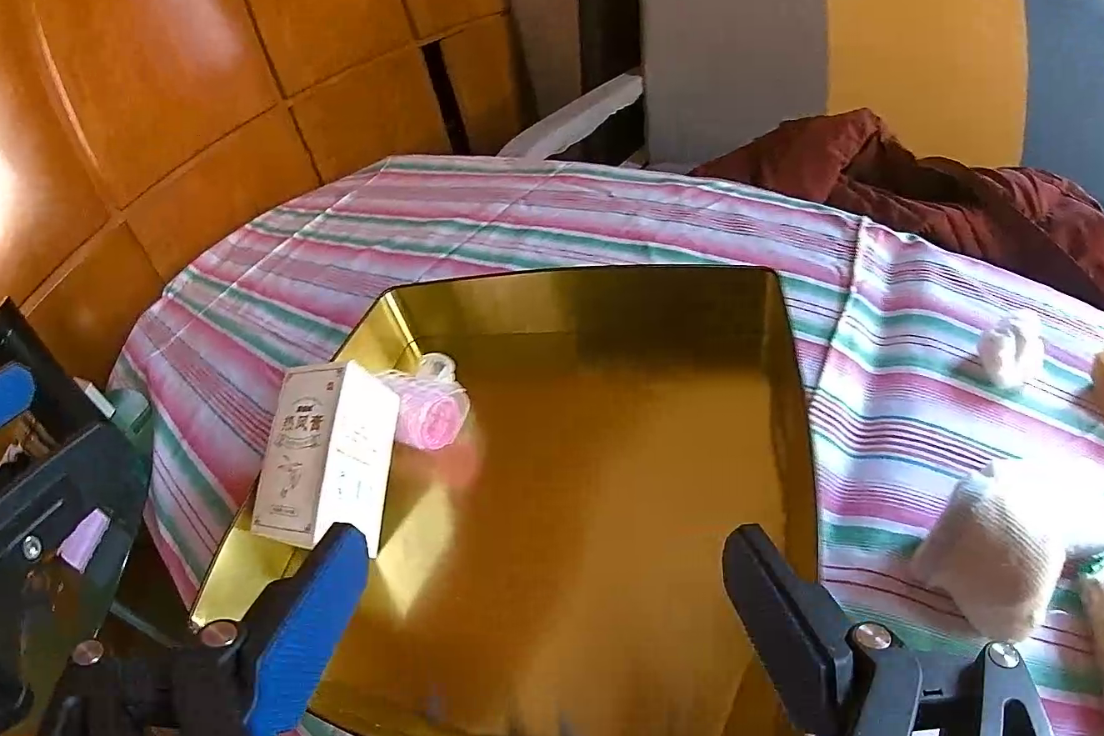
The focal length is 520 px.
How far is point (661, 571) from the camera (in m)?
0.23
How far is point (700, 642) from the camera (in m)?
0.20
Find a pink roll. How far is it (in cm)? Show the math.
Position in the image: (435, 416)
Edge pixels: (398, 412), (465, 392)
Apparent span = sqrt((465 - 398)^2 + (412 - 392)^2) = 70 px
Physical span ≈ 4.2 cm
Distance from the camera = focal length * physical span / apparent span = 520 * 4.2 / 70 = 31.2 cm
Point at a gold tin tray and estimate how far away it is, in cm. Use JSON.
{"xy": [597, 470], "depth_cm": 27.5}
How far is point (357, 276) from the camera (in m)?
0.51
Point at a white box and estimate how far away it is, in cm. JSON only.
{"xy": [327, 462], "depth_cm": 23.4}
